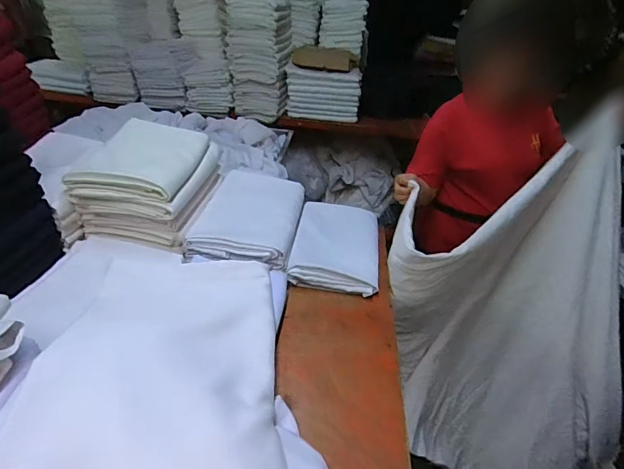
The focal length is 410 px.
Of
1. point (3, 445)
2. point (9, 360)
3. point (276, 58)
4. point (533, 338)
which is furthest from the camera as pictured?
point (276, 58)

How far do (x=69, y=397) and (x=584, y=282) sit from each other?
50.65 inches

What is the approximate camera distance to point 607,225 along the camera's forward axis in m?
1.159

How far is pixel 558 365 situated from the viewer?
1265 mm

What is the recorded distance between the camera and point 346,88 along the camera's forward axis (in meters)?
2.359

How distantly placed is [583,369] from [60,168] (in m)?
1.567

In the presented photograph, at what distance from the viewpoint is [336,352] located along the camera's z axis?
0.851 metres

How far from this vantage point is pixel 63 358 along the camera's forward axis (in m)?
0.600

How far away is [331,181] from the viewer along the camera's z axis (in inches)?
111.46

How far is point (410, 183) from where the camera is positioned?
1067 millimetres

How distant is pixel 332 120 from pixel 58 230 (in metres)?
1.797

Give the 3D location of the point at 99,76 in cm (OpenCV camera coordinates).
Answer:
(-124.4, -92.5, 241.8)

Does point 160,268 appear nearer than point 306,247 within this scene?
Yes

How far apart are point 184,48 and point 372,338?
7.731ft

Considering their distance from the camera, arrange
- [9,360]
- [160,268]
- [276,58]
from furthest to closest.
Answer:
[276,58]
[160,268]
[9,360]

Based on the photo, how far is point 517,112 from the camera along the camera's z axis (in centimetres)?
131.9

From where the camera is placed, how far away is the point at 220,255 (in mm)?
1004

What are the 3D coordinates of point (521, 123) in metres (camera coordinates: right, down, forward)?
(0.661, -0.349, 1.301)

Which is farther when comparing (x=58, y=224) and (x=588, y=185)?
(x=588, y=185)

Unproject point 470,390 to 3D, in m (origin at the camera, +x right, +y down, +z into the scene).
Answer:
(0.518, 0.509, 1.349)

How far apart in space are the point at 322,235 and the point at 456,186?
48.1 cm

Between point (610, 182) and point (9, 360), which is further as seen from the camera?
point (610, 182)

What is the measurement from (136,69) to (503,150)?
202.1cm
